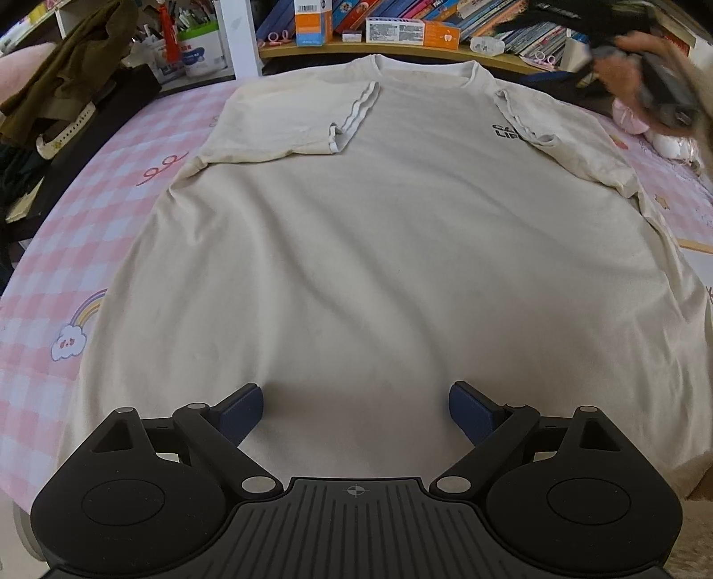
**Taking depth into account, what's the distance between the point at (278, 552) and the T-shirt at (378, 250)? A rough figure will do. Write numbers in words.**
Eighteen centimetres

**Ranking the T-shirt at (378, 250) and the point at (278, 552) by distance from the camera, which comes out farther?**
The T-shirt at (378, 250)

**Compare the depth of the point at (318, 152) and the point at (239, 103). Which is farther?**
The point at (239, 103)

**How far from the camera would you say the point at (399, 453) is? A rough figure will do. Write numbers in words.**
Fourteen centimetres

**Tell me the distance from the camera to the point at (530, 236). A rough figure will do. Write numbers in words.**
Twenty-two centimetres

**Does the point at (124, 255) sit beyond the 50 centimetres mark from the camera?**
No

